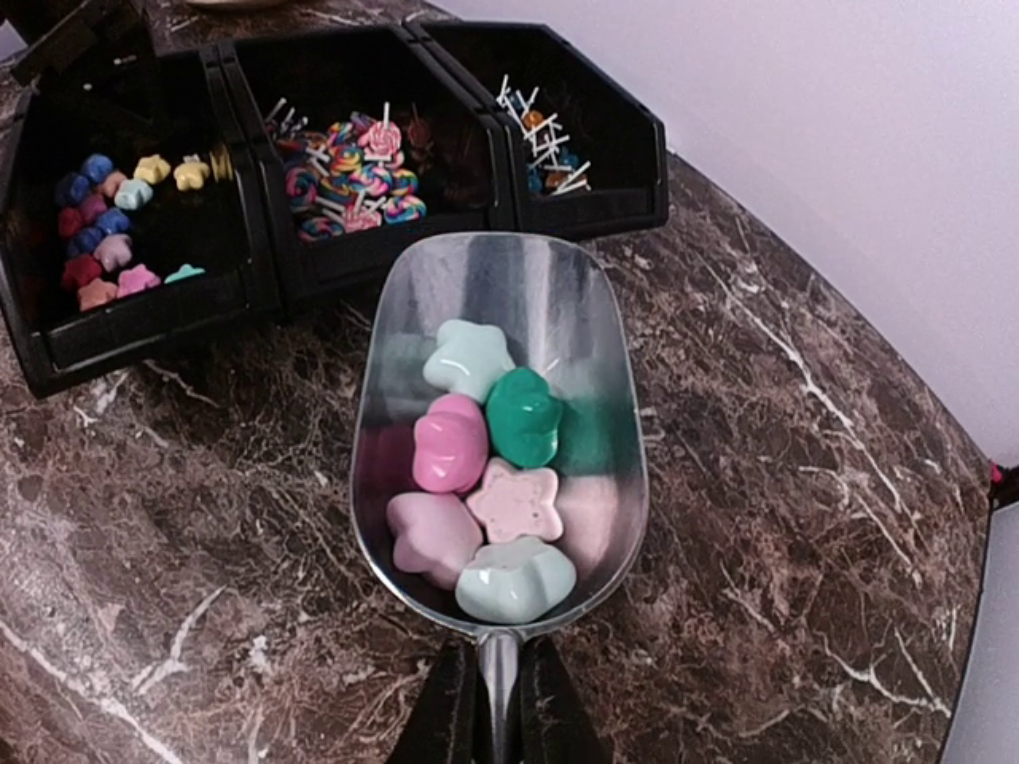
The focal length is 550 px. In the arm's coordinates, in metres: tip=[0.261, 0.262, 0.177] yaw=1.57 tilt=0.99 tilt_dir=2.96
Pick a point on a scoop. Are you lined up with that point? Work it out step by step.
Scoop: at (538, 287)
Spot straight below the gripper: (496, 659)
Offset right in the image ≈ 0.012 m
Offset up in the image ≈ 0.092 m
Image right, in the arm's axes = (cos(yaw), sin(yaw)) = (cos(1.57), sin(1.57)) = (0.001, 1.000)
Image up, in the arm's axes = (-sin(yaw), cos(yaw)) = (-1.000, 0.001)
Move = offset right × image right + offset up × image up = 0.012 × (0.001, 1.000) + 0.092 × (-1.000, 0.001) = (-0.092, 0.012) m
Goal = tip + move = (0.261, 0.262) + (-0.092, 0.012) = (0.169, 0.274) m
Length of the move = √((-0.092)² + 0.012²) = 0.093 m
Lined up (within 0.02 m)? 0.093 ≥ 0.02, so no
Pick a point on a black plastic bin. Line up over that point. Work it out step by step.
Black plastic bin: at (335, 72)
Spot straight below the gripper: (496, 659)
Offset right in the image ≈ -0.085 m
Offset up in the image ≈ 0.321 m
Image right, in the arm's axes = (cos(yaw), sin(yaw)) = (cos(1.57), sin(1.57)) = (0.001, 1.000)
Image up, in the arm's axes = (-sin(yaw), cos(yaw)) = (-1.000, 0.001)
Move = offset right × image right + offset up × image up = -0.085 × (0.001, 1.000) + 0.321 × (-1.000, 0.001) = (-0.321, -0.085) m
Goal = tip + move = (0.261, 0.262) + (-0.321, -0.085) = (-0.060, 0.177) m
Length of the move = √((-0.321)² + (-0.085)²) = 0.332 m
Already lined up (within 0.02 m)? 0.332 ≥ 0.02, so no
